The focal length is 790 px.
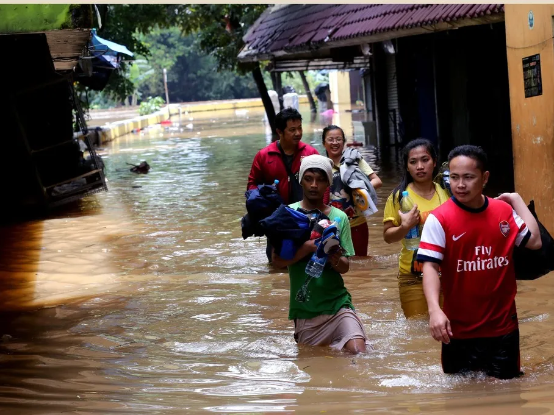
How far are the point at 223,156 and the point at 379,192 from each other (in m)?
9.71

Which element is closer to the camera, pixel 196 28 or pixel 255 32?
pixel 255 32

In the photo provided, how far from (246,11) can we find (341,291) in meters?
24.3

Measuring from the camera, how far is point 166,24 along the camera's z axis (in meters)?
28.2

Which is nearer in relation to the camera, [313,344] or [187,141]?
[313,344]

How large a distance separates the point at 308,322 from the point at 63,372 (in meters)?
1.80

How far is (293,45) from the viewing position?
18.2 m

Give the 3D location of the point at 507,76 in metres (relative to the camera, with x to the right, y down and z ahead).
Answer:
(5.01, -2.85, 17.07)

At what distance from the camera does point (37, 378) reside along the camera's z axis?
545 centimetres

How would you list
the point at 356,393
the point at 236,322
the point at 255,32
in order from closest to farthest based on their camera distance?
1. the point at 356,393
2. the point at 236,322
3. the point at 255,32

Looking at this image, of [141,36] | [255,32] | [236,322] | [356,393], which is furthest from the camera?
[141,36]

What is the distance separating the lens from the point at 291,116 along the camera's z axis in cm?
709

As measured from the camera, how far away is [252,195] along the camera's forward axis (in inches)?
223

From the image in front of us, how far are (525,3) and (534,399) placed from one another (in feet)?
19.5

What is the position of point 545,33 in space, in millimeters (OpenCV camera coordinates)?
(2963, -1921, 8673)

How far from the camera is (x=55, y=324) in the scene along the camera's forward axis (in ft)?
23.0

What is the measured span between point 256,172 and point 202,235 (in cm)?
387

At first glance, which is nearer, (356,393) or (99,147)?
(356,393)

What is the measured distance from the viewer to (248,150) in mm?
24664

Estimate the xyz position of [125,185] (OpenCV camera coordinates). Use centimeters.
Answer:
(-342, -50, 1787)

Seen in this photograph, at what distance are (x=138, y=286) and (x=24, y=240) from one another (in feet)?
13.1

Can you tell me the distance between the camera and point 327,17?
17.9m

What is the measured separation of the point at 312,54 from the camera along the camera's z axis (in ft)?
71.5
